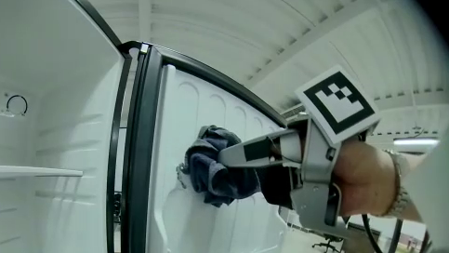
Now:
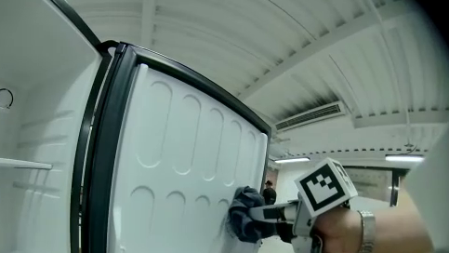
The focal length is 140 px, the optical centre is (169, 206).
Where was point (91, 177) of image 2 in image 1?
[130, 181]
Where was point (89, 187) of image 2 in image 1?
[128, 191]
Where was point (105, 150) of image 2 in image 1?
[142, 153]
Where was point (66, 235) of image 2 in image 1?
[103, 242]
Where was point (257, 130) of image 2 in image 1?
[276, 125]
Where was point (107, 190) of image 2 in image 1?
[146, 193]
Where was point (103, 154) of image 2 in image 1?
[141, 158]
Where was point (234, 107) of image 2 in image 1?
[254, 104]
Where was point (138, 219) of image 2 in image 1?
[175, 221]
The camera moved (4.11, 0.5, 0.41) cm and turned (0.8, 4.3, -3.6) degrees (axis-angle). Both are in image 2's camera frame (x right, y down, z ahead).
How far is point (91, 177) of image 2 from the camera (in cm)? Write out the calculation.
Same point in image 1: (130, 181)
Lens distortion: too large to triangulate
Depth ≈ 17.1 cm
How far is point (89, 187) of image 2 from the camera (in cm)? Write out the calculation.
Same point in image 1: (128, 191)
Lens distortion: too large to triangulate
Depth ≈ 17.5 cm
